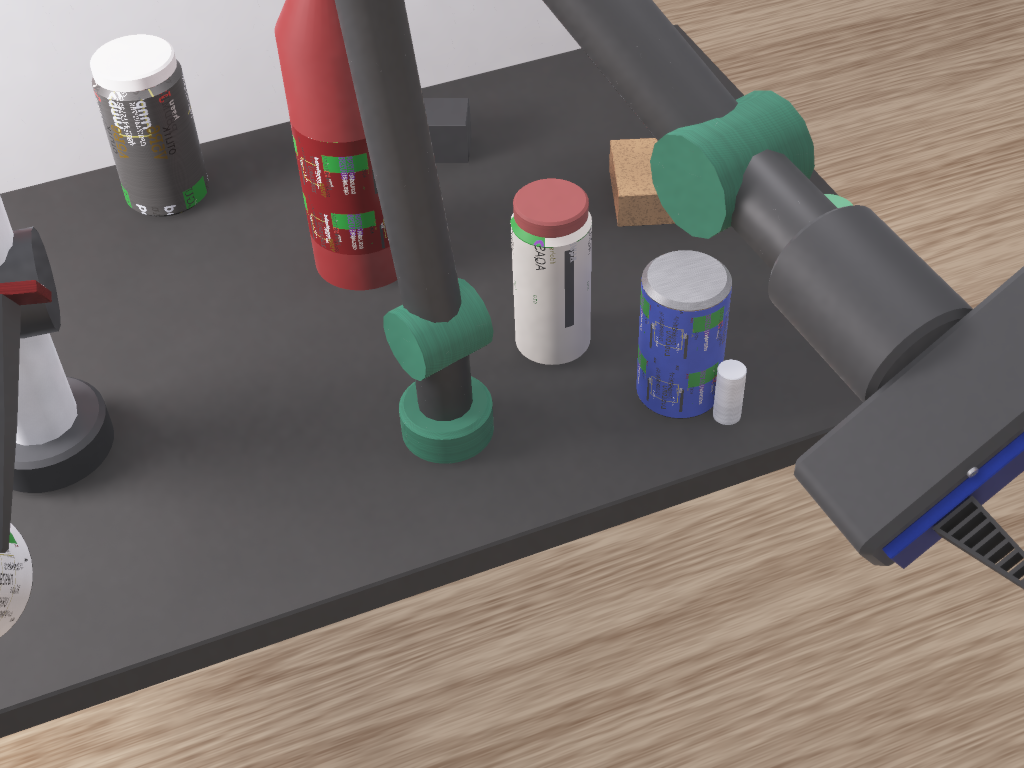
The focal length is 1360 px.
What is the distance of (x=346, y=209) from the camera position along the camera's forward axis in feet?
3.662

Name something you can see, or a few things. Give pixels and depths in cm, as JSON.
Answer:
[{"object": "cylinder", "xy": [729, 392], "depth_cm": 102.9}, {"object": "jar", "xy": [149, 124], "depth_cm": 118.3}]

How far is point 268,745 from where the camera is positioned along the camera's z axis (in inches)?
65.64

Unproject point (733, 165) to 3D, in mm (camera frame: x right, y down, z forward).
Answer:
(104, -102, 638)

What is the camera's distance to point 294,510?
101.0 cm

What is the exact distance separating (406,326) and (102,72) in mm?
414

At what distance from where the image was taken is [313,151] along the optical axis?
108.2 cm

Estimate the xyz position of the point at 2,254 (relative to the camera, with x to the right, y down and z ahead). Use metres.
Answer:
(-0.341, -0.087, 0.911)

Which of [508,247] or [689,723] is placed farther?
[689,723]

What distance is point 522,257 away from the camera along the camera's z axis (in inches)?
40.61

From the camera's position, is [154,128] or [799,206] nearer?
[799,206]

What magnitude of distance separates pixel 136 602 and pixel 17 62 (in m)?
0.773

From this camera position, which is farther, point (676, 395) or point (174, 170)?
point (174, 170)

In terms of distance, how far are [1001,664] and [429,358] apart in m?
1.082

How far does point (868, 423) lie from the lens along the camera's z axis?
0.576 metres

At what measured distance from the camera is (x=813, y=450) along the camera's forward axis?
58.5 centimetres

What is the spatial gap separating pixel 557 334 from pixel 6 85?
775 mm

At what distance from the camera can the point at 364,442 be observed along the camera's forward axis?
105.5 cm
